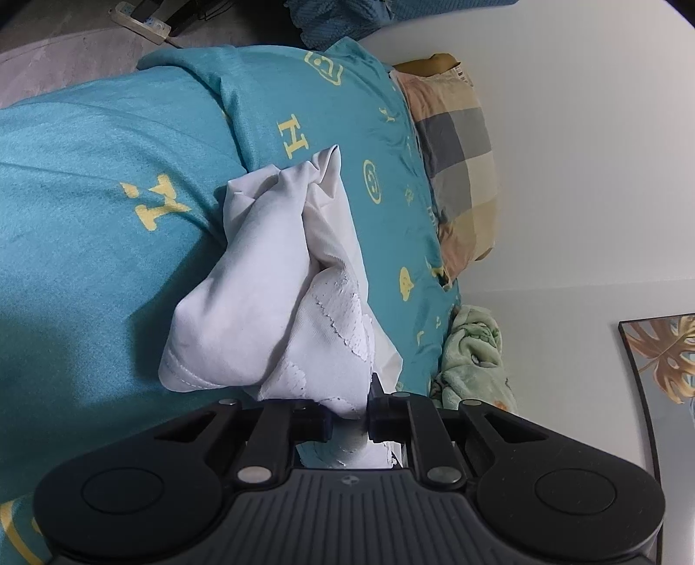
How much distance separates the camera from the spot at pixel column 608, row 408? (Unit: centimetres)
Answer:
Roughly 84.6 centimetres.
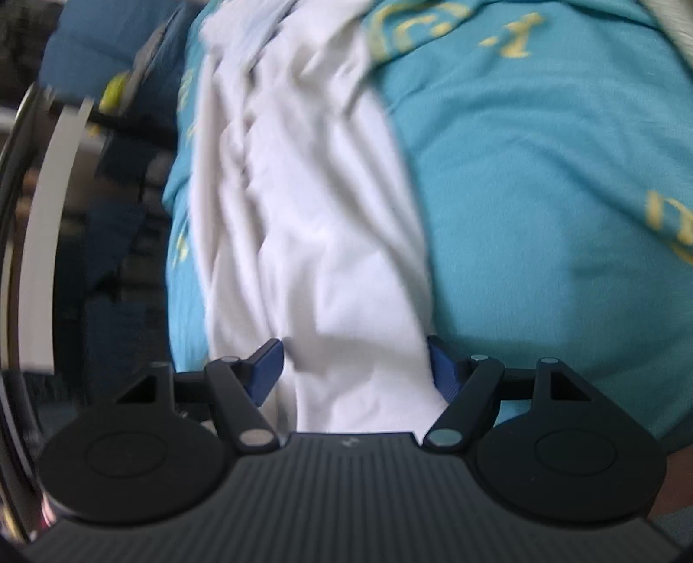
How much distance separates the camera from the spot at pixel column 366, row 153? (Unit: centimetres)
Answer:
Roughly 18.4 centimetres.
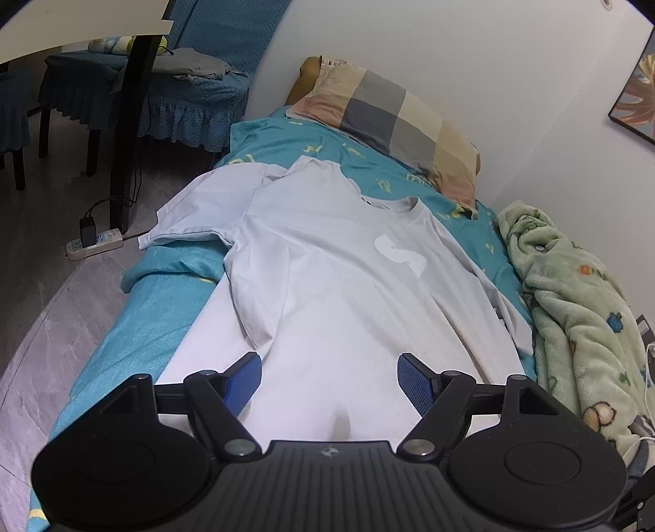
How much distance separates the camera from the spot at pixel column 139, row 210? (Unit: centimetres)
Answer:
Roughly 82.9 centimetres.
